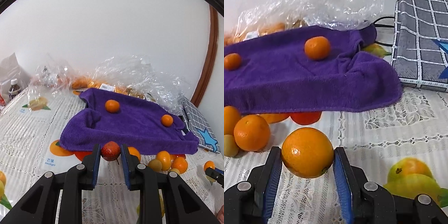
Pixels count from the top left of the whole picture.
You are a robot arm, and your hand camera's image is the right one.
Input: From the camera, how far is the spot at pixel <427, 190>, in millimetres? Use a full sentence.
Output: Relative to the camera, the spot at pixel <427, 190> sits at a depth of 123 mm.
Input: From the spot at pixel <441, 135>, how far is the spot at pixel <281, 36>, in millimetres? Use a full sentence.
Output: The direct distance between the spot at pixel <441, 135> and the spot at pixel <281, 36> works out to 350 mm.
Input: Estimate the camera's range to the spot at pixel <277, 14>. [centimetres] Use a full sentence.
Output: The distance between the lens and the spot at pixel <277, 14> is 42.0 cm.
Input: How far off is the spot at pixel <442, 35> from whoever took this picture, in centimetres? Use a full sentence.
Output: From the lens, the spot at pixel <442, 35> is about 25.8 cm away.
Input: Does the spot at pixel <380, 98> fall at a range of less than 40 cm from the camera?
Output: Yes
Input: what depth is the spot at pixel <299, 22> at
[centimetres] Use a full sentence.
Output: Looking through the camera, the spot at pixel <299, 22> is about 38.1 cm away.
